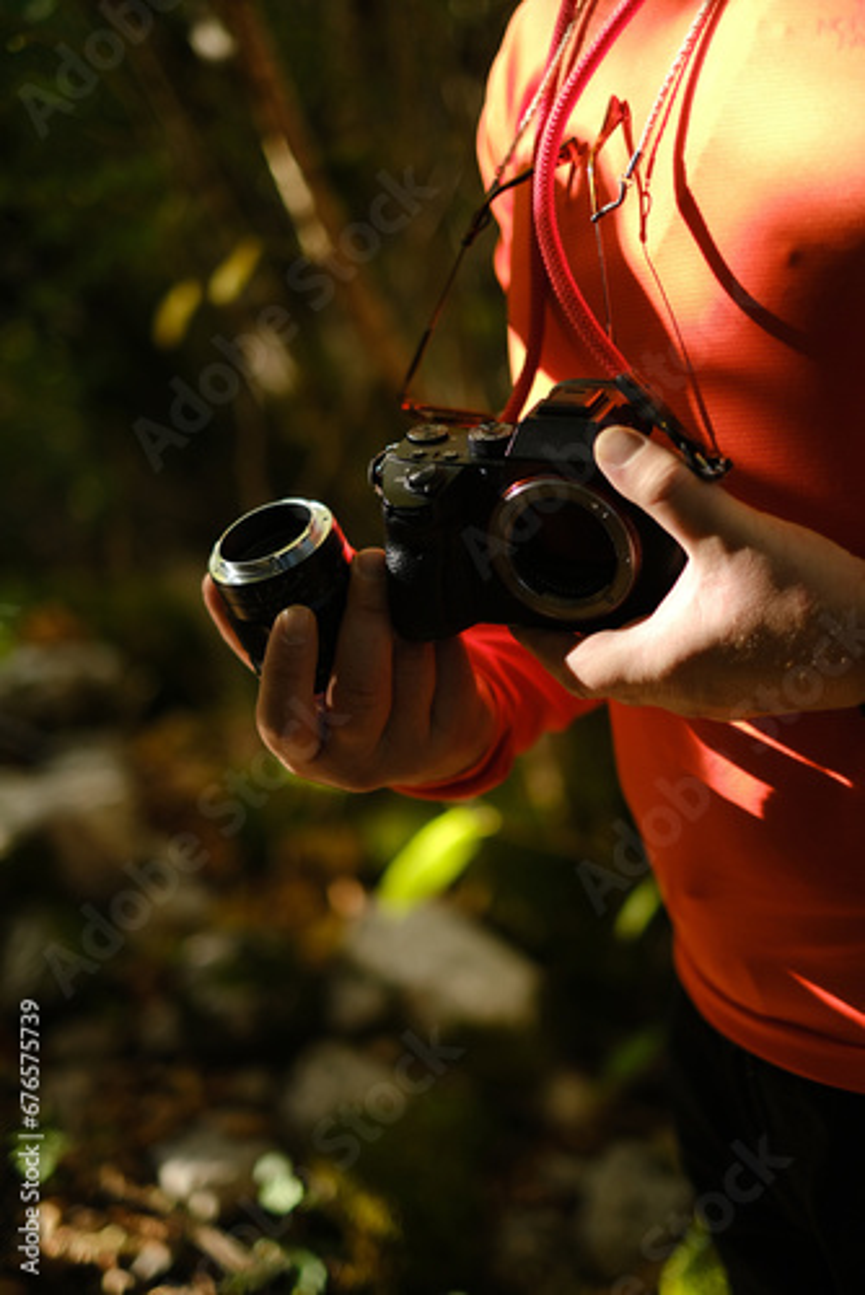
The length of the camera lens at (283, 573) is about 75mm.
The camera lens at (283, 573) has a width of 53mm.
From the camera's viewpoint, the closer of the rock at (446, 967) and the camera lens at (283, 573) is the camera lens.
